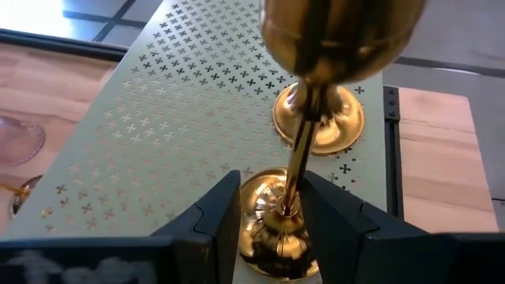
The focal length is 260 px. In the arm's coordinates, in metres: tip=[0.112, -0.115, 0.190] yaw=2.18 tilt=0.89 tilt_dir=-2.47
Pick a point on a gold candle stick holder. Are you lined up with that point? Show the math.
Gold candle stick holder: at (334, 39)
Going straight down, the gripper lands at: (274, 219)
Gap right in the picture ≈ 0.012 m
Gap up in the picture ≈ 0.007 m
Picture right, in the arm's axes = (cos(yaw), sin(yaw)) = (cos(2.18), sin(2.18)) = (-0.572, 0.820)
Picture up, in the arm's axes = (-sin(yaw), cos(yaw)) = (-0.820, -0.572)
Move = gap right · picture right + gap up · picture up = 0.012 · (-0.572, 0.820) + 0.007 · (-0.820, -0.572) = (-0.013, 0.006) m
Goal = tip + move = (0.112, -0.115) + (-0.013, 0.006) = (0.099, -0.109) m
Distance to move = √((-0.013)² + 0.006²) = 0.014 m
Lined up (within 0.02 m)? 0.014 < 0.02, so yes
